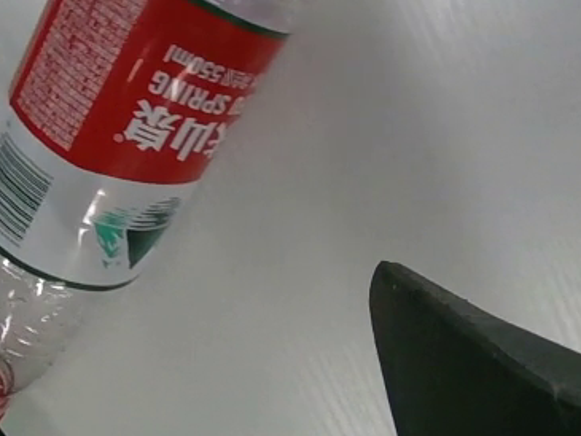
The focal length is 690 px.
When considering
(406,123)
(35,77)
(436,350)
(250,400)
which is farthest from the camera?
(250,400)

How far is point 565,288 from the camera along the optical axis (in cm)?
25.7

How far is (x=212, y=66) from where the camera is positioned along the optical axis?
170 mm

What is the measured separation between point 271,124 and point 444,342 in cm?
13.9

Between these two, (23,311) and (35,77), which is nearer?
(35,77)

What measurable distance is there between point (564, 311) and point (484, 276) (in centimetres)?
3.1

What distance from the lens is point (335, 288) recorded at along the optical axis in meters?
0.262

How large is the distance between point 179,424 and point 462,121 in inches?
6.65

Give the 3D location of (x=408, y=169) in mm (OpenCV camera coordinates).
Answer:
(39, -17, 241)

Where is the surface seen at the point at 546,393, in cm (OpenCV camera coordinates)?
(2.8, 2.0, 8.3)

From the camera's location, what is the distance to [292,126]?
0.772 ft

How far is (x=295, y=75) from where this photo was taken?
0.228 metres

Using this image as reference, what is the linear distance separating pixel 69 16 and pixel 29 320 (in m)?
0.094

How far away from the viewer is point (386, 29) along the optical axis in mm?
221

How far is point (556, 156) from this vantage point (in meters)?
0.237

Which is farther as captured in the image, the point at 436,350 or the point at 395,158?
the point at 395,158

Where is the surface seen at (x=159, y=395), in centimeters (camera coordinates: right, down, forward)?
(-5.5, 7.5, 28.8)

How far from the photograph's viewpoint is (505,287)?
0.848ft

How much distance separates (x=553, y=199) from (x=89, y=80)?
0.520ft

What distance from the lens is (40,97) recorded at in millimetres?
174

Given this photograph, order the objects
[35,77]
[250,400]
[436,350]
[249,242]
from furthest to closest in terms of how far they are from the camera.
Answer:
[250,400], [249,242], [35,77], [436,350]

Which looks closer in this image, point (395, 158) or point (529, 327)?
point (395, 158)

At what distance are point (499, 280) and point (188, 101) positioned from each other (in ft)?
0.457
